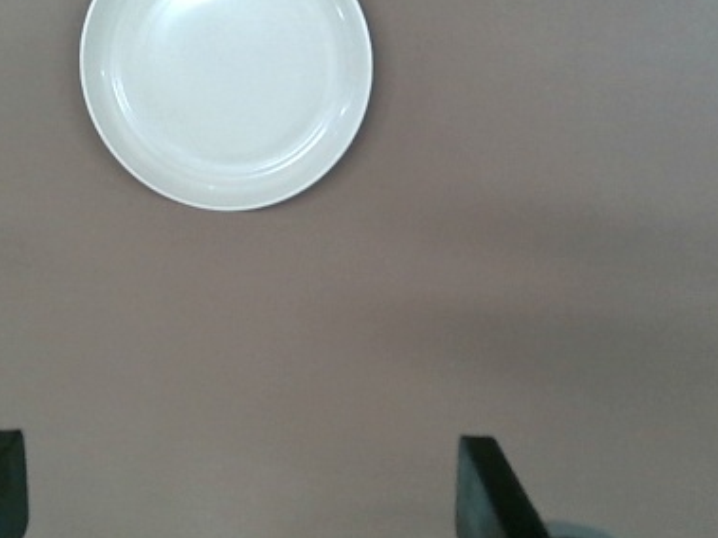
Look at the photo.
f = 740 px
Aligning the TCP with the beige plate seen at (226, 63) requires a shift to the left.
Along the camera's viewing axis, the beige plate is 52 centimetres out.
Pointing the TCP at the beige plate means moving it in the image up.
